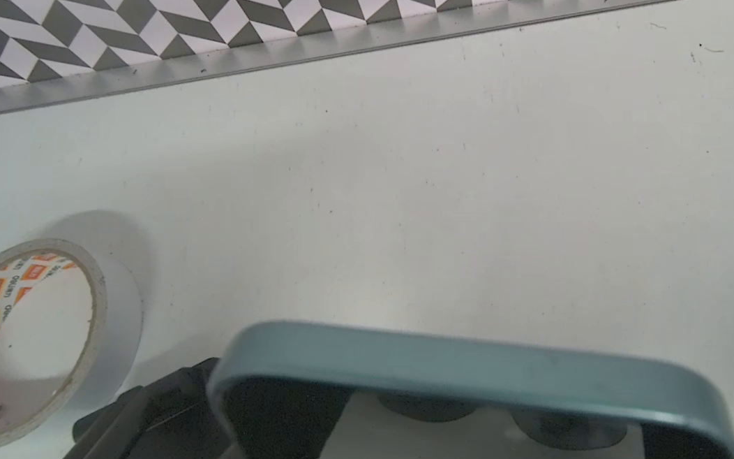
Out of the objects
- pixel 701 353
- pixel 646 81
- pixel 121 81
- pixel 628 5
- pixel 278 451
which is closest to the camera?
pixel 278 451

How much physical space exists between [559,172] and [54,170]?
1.027ft

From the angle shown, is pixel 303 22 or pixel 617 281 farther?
pixel 303 22

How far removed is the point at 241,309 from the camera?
10.26 inches

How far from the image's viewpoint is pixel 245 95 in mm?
317

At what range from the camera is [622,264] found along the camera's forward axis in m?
0.213

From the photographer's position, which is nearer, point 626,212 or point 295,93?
point 626,212

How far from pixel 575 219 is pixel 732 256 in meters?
0.075

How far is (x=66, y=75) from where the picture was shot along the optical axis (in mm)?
357

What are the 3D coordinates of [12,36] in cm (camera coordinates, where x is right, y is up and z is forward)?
(-21.6, 11.4, 32.5)

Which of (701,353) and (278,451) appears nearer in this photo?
(278,451)

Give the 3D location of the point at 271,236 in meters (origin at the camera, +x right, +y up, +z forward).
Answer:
(-0.050, -0.003, 0.271)

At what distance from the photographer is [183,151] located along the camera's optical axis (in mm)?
312

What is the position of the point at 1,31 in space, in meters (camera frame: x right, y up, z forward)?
(-0.219, 0.115, 0.321)

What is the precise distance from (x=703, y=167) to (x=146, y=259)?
1.006ft

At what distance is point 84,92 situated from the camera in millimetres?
356

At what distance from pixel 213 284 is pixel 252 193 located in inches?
2.03

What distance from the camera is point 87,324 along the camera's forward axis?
28.1 cm

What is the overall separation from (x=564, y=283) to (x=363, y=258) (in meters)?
0.103

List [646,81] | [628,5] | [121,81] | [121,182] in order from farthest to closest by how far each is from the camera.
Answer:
[121,81] → [121,182] → [628,5] → [646,81]

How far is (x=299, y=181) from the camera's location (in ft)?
0.918

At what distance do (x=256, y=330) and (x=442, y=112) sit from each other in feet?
0.743

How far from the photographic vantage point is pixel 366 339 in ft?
0.208
